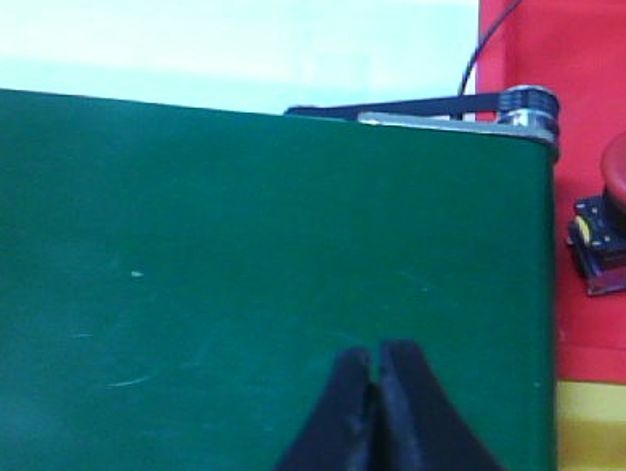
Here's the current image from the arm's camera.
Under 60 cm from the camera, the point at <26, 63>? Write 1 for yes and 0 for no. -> 1
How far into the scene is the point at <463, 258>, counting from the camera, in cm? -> Its depth is about 27.7 cm.
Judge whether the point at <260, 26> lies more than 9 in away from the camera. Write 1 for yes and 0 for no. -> 1
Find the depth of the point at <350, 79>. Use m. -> About 0.412 m from the camera.
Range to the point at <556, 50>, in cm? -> The point at <556, 50> sits about 40.8 cm away.
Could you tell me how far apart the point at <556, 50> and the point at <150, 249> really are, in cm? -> Just about 24.5 cm.
